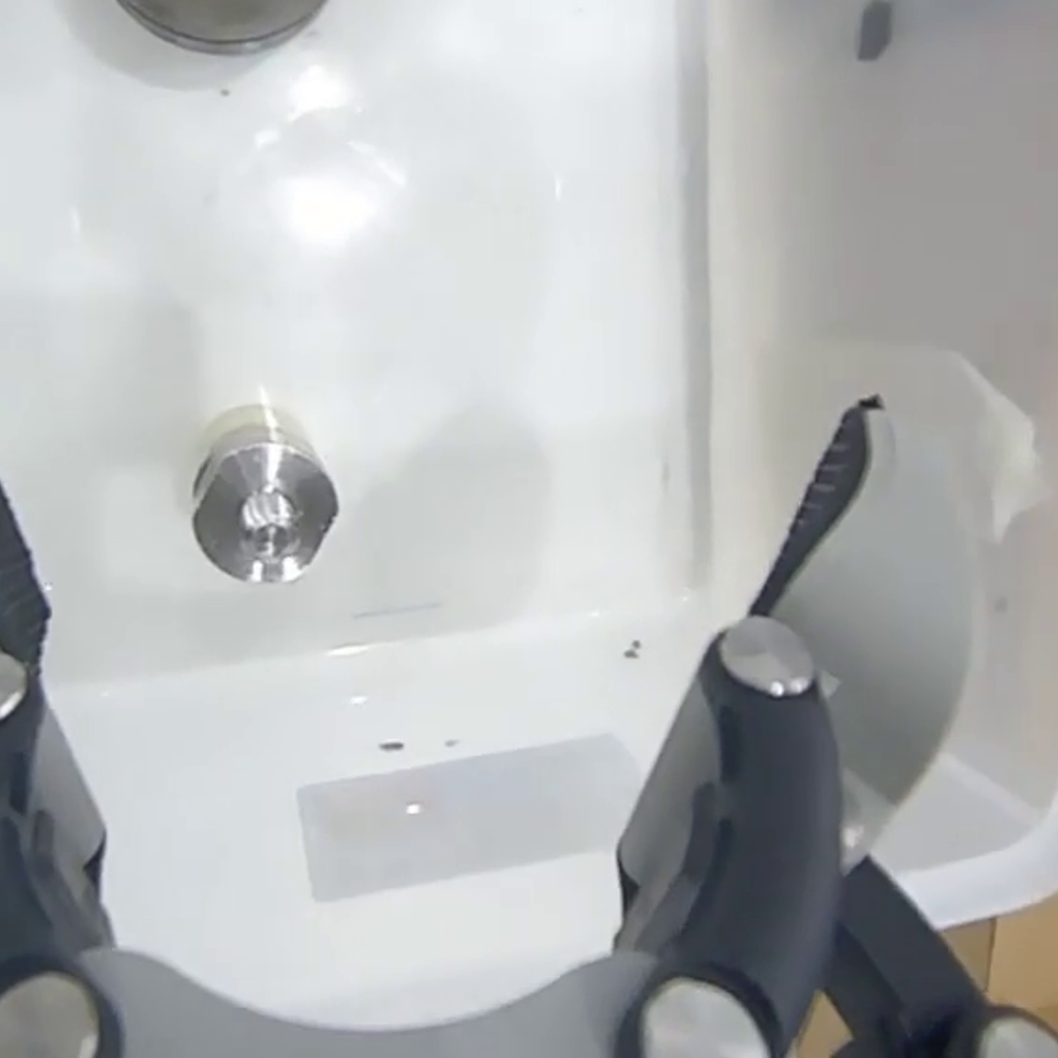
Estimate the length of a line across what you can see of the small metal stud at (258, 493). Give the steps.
True size ≈ 2.5 cm
Endpoints: (196, 473), (334, 519)
Size in pixels = √((334 - 196)² + (519 - 473)²) = 145 px
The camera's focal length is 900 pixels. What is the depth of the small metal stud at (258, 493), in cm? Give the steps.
Depth = focal length × true size / size in pixels = 900 × 2.5 / 145 = 15.5 cm
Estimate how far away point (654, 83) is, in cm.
19.6
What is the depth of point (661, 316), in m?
0.205
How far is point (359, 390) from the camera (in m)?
0.196
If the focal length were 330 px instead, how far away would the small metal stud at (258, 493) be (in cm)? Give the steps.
Depth = focal length × true size / size in pixels = 330 × 2.5 / 145 = 5.7 cm
